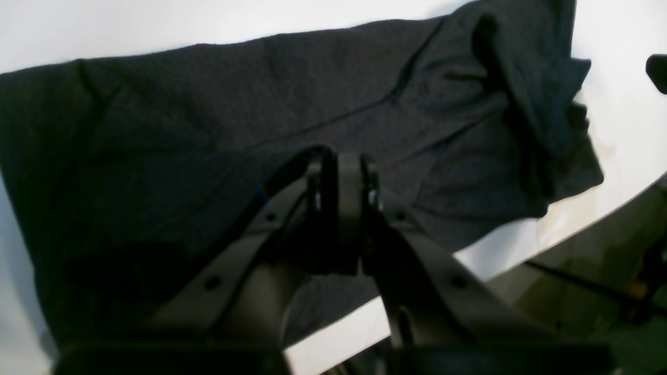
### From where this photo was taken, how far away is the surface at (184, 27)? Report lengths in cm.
17.3 cm

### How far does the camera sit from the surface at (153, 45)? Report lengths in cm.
16.7 cm

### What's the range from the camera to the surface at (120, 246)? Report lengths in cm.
16.6 cm

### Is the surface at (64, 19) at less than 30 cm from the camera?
Yes

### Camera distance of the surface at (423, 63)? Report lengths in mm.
234 mm

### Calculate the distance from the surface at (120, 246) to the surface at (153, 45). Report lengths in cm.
12.1 cm

